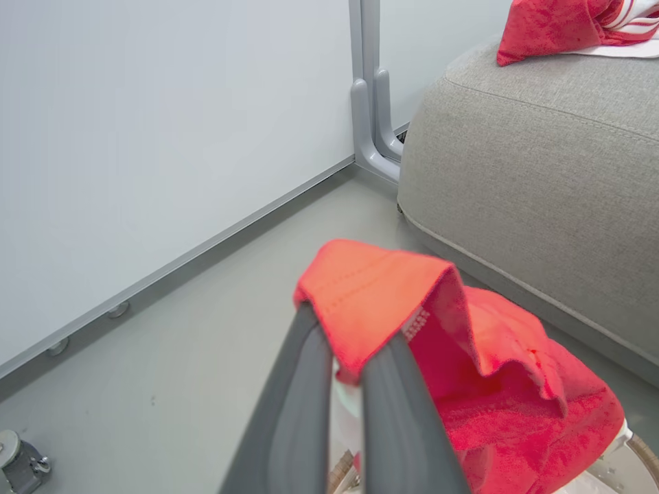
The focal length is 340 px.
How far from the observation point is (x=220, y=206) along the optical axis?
0.57 metres

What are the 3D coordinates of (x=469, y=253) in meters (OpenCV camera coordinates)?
(0.199, 0.009, 0.472)

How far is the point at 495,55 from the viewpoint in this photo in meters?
0.41

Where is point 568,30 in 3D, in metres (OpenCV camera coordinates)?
(0.256, -0.233, 0.351)

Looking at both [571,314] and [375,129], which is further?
[375,129]

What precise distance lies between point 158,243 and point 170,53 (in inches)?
10.38

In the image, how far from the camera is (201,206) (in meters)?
0.54

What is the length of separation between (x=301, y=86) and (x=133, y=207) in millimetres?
320

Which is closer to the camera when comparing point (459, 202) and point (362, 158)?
point (459, 202)

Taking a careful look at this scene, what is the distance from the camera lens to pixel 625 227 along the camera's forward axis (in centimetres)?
31.8

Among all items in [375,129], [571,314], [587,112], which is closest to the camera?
[587,112]

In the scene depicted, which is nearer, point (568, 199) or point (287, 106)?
point (568, 199)

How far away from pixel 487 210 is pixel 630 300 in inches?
7.05

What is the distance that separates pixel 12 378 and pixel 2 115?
15.84 inches

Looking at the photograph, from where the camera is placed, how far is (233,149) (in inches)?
20.90

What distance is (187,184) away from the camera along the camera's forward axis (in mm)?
507

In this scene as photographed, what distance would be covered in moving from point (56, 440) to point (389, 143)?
734 millimetres

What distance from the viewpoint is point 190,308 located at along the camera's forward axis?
1.849ft

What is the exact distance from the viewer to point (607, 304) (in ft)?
1.19

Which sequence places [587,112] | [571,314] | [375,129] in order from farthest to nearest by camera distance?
1. [375,129]
2. [571,314]
3. [587,112]

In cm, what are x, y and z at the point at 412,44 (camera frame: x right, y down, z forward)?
(16.4, -40.2, 67.0)

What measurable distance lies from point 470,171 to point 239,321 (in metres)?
0.40

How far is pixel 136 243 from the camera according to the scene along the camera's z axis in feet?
1.62
